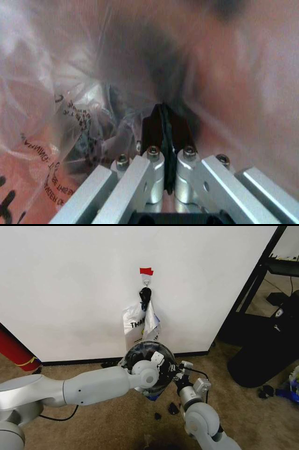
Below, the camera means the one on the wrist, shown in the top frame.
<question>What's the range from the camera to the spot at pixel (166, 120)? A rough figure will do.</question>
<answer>12 centimetres.</answer>
